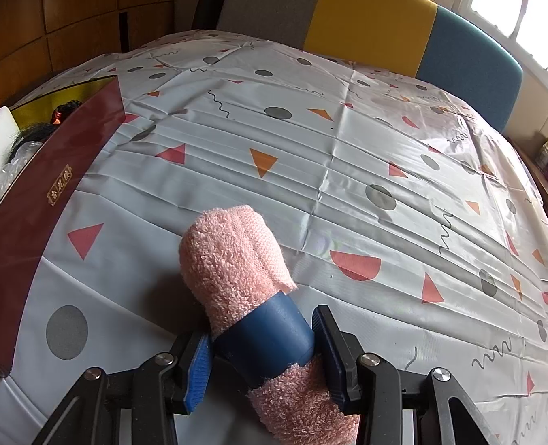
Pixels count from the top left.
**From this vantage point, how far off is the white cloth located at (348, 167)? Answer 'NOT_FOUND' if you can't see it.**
22.0 cm

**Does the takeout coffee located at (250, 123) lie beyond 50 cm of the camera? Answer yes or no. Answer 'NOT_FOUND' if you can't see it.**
NOT_FOUND

